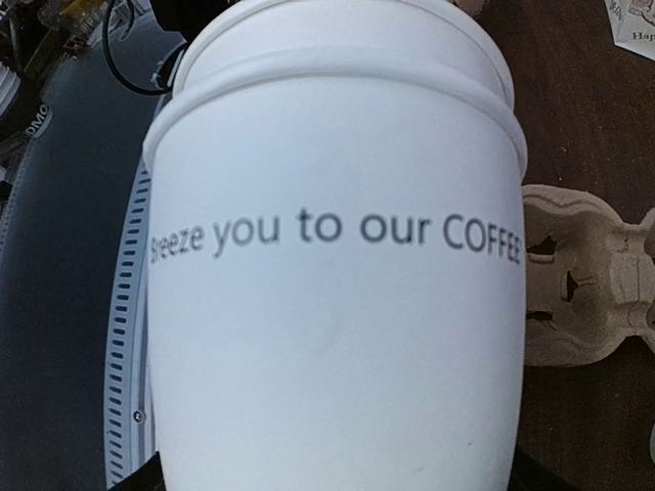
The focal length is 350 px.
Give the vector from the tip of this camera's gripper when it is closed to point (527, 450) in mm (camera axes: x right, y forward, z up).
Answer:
(127, 85, -83)

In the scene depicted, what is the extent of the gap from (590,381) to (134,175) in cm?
45.0

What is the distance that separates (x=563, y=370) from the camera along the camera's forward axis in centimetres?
18.6

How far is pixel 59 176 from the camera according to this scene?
38.1 cm

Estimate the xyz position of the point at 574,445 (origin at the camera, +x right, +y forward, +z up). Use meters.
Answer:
(0.164, 0.167, -0.137)

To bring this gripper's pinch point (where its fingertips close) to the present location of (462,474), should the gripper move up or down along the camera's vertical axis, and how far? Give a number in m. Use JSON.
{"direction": "up", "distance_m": 0.024}

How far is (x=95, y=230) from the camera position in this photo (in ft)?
1.059

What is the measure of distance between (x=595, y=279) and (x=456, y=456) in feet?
0.665

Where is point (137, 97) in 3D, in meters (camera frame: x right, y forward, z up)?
(-0.254, 0.376, 0.189)

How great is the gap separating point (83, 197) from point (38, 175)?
17.9cm

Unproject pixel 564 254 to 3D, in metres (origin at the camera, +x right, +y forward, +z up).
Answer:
(0.161, 0.205, -0.008)

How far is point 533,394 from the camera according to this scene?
188 millimetres

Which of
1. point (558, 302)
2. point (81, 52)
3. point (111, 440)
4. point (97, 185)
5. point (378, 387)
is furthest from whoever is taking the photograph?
point (81, 52)

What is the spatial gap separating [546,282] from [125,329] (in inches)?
13.69

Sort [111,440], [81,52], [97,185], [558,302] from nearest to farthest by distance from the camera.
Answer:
[558,302], [111,440], [97,185], [81,52]

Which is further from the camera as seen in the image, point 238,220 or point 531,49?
point 531,49

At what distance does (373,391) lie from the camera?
0.115ft

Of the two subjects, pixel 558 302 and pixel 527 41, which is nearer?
pixel 558 302

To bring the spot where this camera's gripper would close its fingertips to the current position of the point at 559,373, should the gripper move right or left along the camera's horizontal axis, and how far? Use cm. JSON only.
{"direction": "right", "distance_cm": 14.9}

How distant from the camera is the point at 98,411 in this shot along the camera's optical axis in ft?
0.848

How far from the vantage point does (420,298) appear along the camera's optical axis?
0.037 meters

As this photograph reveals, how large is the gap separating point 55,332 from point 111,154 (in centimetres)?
22.2

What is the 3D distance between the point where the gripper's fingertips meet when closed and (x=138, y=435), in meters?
0.257

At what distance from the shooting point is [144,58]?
406mm

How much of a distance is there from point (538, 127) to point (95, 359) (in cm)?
45.6

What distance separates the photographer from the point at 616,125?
221 millimetres

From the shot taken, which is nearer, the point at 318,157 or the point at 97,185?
the point at 318,157
